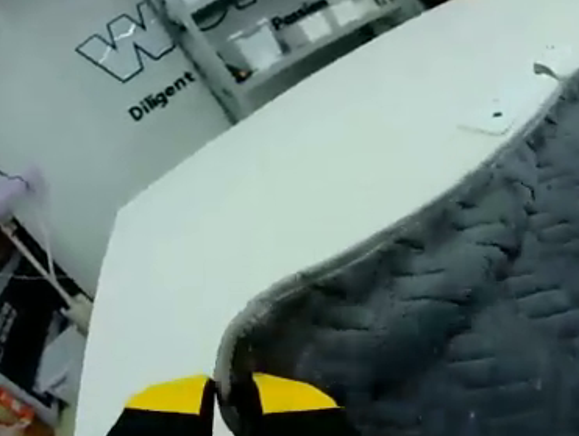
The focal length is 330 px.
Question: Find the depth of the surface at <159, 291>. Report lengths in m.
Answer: 0.32

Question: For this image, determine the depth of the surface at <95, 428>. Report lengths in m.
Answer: 0.19

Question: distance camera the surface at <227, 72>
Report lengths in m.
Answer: 1.71

